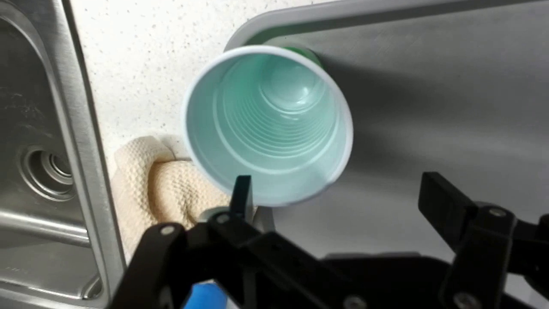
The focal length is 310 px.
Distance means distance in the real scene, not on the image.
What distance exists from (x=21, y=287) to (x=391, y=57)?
642 mm

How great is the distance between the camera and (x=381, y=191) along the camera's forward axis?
30.7 centimetres

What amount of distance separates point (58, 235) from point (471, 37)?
0.69m

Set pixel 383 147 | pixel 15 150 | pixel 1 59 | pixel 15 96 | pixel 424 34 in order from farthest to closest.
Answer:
pixel 15 150 → pixel 15 96 → pixel 1 59 → pixel 383 147 → pixel 424 34

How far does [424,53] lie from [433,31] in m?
0.02

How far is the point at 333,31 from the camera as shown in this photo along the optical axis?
0.810 ft

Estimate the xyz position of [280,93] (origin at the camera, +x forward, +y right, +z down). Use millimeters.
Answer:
(260, 2, -47)

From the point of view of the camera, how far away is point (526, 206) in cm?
28.9

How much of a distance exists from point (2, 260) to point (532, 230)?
0.73m

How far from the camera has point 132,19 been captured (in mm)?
271

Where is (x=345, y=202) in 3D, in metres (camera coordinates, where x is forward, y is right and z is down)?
(0.319, 0.069, 0.052)

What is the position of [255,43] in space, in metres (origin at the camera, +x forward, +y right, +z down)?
(0.256, -0.018, -0.088)

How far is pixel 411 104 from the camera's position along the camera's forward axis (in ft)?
0.86

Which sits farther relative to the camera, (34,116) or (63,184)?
(63,184)

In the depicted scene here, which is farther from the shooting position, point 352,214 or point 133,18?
point 352,214

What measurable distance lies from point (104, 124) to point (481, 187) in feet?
1.23

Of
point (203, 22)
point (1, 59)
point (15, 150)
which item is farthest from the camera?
point (15, 150)

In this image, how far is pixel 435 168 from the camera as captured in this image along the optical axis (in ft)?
0.94

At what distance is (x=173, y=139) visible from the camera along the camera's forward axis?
32.2cm

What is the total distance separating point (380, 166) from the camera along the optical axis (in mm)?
294

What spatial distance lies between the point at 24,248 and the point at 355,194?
0.61 metres

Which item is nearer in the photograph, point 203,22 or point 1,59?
point 203,22

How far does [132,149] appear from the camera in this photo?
27.7 cm
